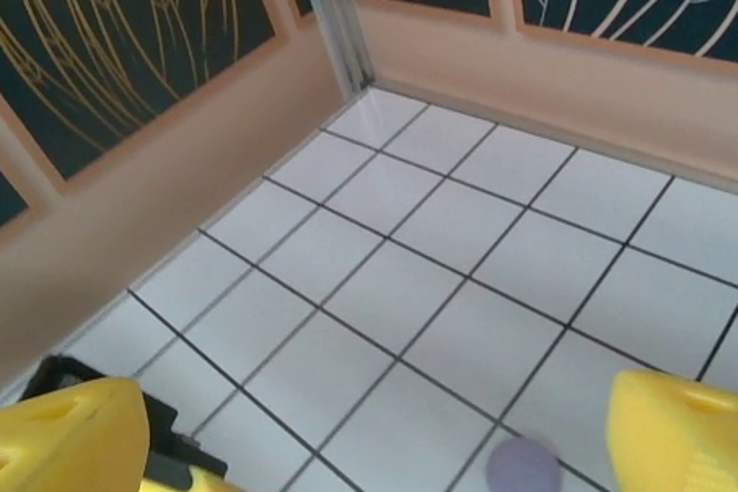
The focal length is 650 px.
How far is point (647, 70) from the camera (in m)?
0.603
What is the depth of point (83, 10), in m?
0.641
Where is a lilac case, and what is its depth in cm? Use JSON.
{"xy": [523, 476], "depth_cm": 42.5}
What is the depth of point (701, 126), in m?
0.597
